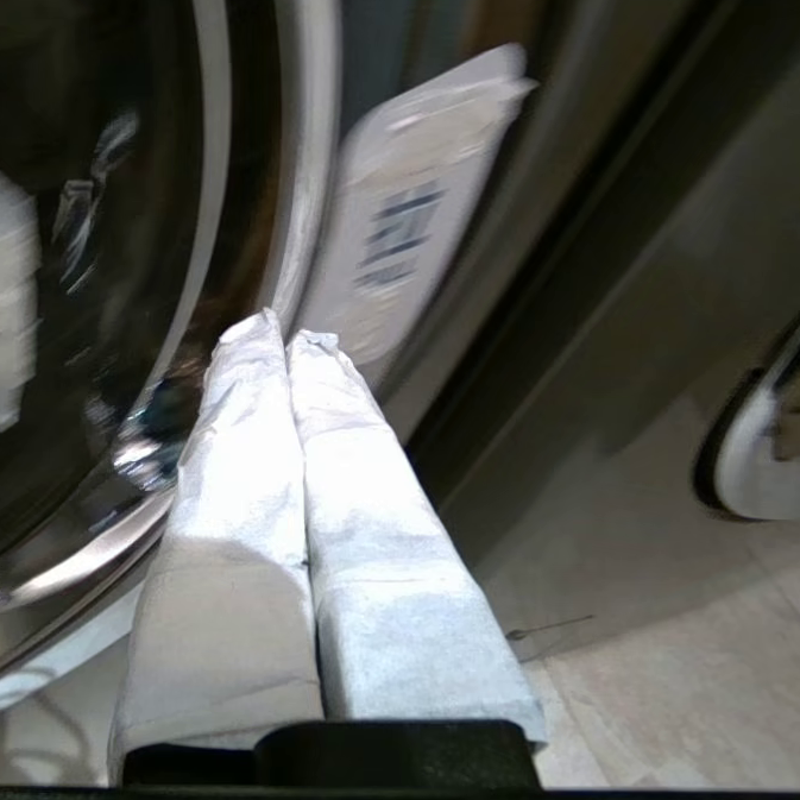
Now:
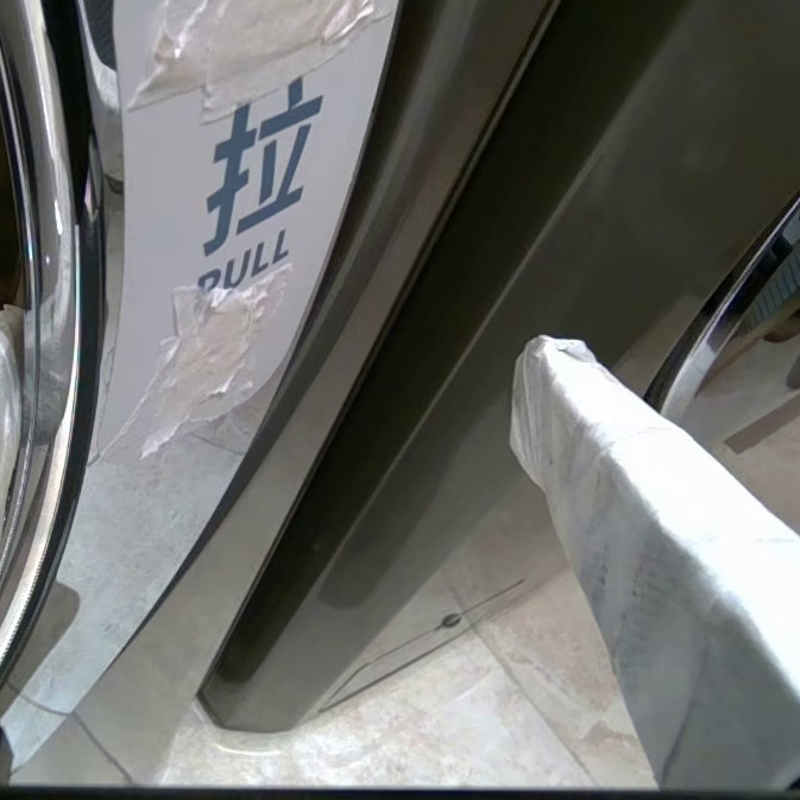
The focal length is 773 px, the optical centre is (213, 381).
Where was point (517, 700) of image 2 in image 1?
[572, 735]
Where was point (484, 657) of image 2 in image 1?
[547, 689]
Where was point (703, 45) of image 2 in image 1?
[779, 179]
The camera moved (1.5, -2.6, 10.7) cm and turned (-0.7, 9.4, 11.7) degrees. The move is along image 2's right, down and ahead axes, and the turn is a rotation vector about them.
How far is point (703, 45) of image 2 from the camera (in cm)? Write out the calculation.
Match in image 1: (779, 179)
Lens distortion: small
With the camera's turn undone = (779, 179) rotated by (0.7, -9.4, -11.7) degrees = (559, 99)
Shift in x = 559 − 703 = -144 px
Pixels from centre = 559 − 213 = 346 px
Depth = (focal length × move right − pixels from centre × move ahead) ÷ shift = (773 × 1.5 − 346 × 10.7) ÷ (-144) = (1159.5 − 3702.2) ÷ (-144) = -2542.7 ÷ (-144) = 17.7 cm
